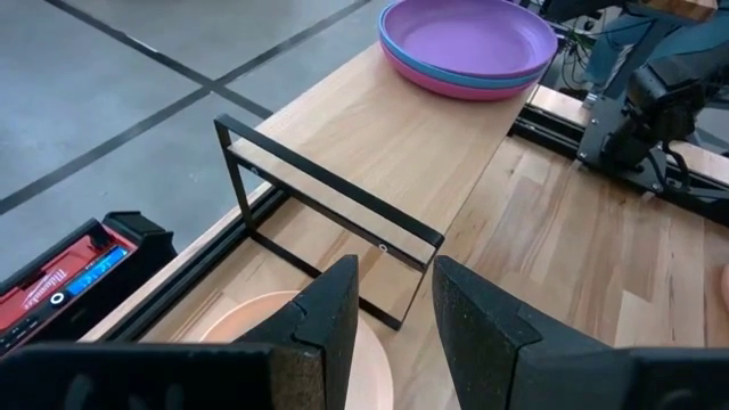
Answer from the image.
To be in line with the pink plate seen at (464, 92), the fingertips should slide 8.8 cm right.
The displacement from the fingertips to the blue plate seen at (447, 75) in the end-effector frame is 6.8 cm right, 5.4 cm up and 29.2 cm forward.
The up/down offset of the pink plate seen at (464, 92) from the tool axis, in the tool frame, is 3.8 cm up.
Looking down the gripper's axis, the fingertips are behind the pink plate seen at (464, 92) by 29.8 cm.
